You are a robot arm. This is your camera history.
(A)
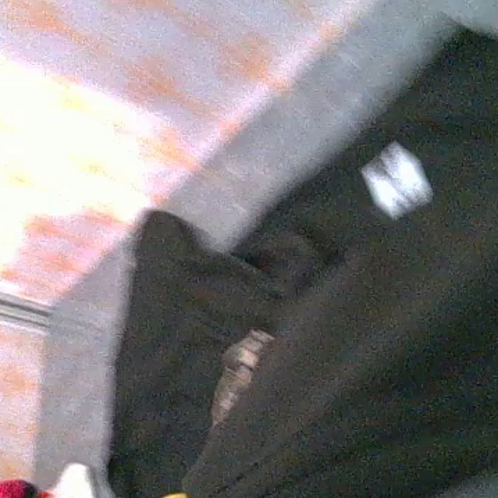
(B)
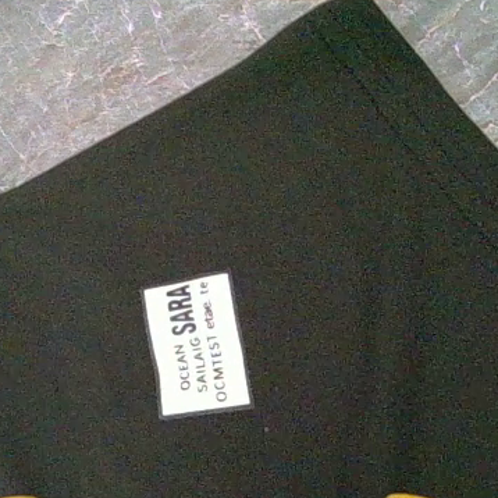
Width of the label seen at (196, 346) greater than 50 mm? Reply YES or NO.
NO.
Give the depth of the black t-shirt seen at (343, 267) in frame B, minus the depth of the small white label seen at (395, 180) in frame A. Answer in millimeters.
-174
